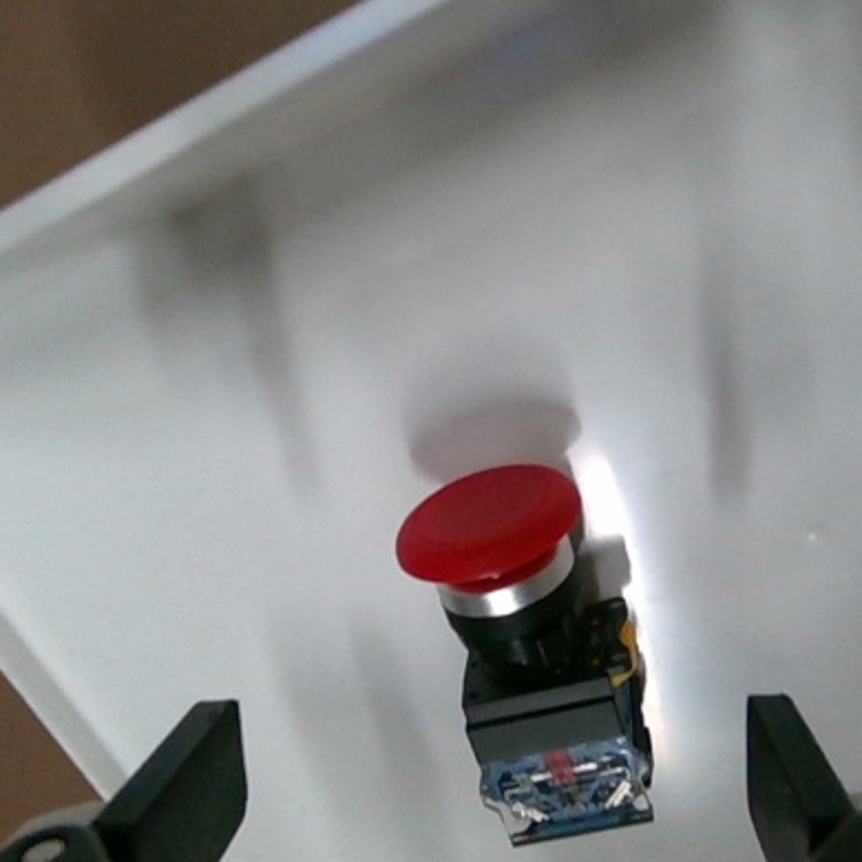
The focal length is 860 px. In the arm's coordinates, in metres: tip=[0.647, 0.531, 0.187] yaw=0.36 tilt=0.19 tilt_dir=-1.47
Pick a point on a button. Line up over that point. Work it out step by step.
Button: pixel (513, 642)
Where the gripper would land: (500, 671)
Error right in the image ≈ 0.003 m
Error up in the image ≈ 0.008 m
Image right, in the arm's axes = (cos(yaw), sin(yaw)) = (cos(0.36), sin(0.36)) = (0.936, 0.352)
Image up, in the arm's axes = (-sin(yaw), cos(yaw)) = (-0.352, 0.936)
Move = error right × image right + error up × image up = 0.003 × (0.936, 0.352) + 0.008 × (-0.352, 0.936) = (0.000, 0.009) m
Goal = tip + move = (0.647, 0.531) + (0.000, 0.009) = (0.647, 0.540) m
Distance to move = √(0.000² + 0.009²) = 0.009 m
Lined up to begin with (within 0.02 m)? 0.009 < 0.02, so yes
